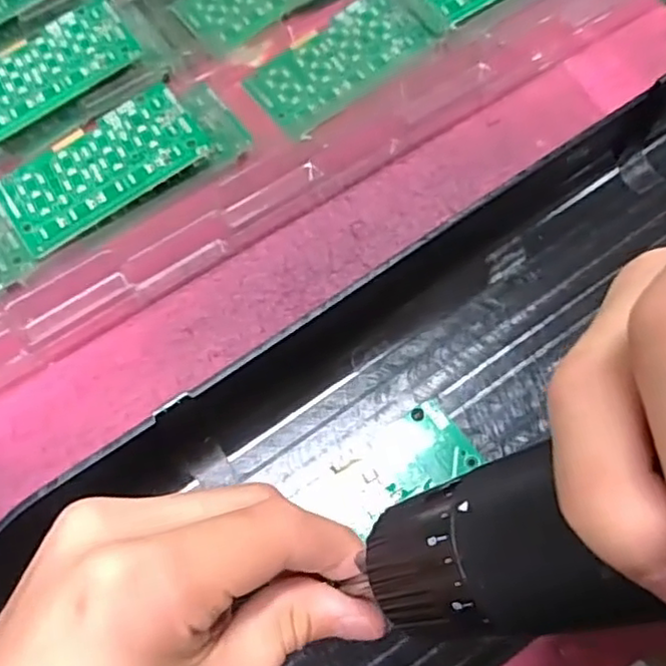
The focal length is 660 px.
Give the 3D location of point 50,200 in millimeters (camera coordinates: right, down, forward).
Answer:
(-129, -60, 299)

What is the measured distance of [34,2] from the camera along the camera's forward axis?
13.55 inches

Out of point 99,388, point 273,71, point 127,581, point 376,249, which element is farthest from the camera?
point 273,71

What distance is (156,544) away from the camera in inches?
5.53

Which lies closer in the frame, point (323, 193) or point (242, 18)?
point (323, 193)

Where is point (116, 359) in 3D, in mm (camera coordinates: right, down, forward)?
(-97, 12, 289)

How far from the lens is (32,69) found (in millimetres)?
331

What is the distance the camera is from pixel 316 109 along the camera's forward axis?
34.4 cm

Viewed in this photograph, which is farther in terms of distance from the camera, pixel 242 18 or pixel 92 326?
pixel 242 18

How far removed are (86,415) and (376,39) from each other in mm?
238

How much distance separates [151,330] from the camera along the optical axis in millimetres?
295

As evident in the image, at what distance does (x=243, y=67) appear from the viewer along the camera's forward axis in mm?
357

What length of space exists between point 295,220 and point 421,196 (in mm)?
61

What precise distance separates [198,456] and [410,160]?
0.178m

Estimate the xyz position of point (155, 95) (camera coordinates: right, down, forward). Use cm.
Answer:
(-8.4, -11.1, 31.9)

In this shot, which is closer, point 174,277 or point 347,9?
point 174,277

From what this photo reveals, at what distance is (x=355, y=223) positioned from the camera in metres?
0.324

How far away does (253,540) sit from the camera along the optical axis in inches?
6.05

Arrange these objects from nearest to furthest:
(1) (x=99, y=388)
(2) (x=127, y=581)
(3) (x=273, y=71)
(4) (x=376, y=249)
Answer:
1. (2) (x=127, y=581)
2. (1) (x=99, y=388)
3. (4) (x=376, y=249)
4. (3) (x=273, y=71)

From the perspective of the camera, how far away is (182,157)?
30.7 cm

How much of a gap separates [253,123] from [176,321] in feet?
0.364

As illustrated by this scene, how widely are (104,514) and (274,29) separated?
29.8cm

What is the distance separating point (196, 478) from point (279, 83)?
20.7 cm
